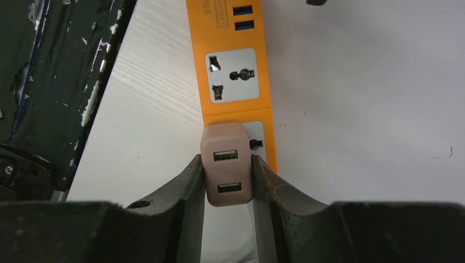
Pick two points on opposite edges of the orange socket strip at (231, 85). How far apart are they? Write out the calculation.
Real size ≈ 4.8 cm
Edge pixels: (199, 89), (269, 82)
Size in the image = √((269 − 199)² + (89 − 82)²) = 70 px
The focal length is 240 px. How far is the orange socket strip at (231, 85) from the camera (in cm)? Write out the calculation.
Distance = focal length × real size / size in the image = 240 × 4.8 / 70 = 16.5 cm
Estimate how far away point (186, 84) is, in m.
0.21
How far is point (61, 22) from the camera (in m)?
0.20
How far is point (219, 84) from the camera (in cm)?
16.0
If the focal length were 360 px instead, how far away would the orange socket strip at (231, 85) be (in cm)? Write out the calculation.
Distance = focal length × real size / size in the image = 360 × 4.8 / 70 = 24.7 cm
